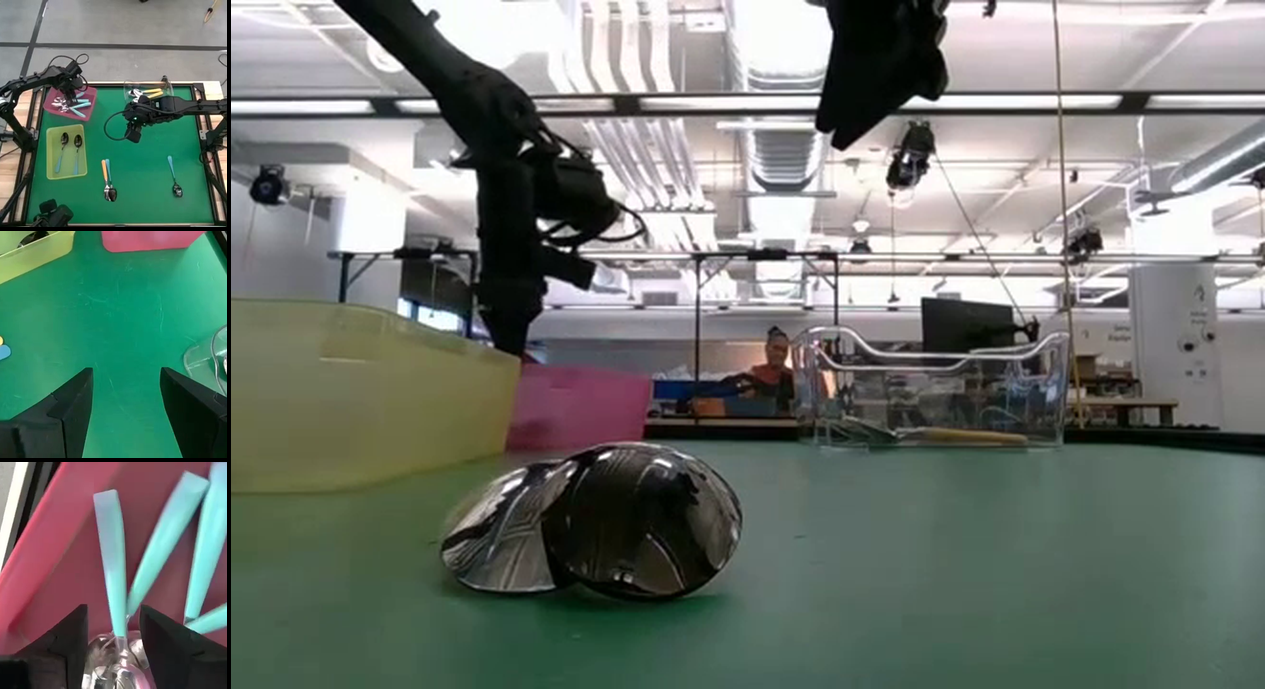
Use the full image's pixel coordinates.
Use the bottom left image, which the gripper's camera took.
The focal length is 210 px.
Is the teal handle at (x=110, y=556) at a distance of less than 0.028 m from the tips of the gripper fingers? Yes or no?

no

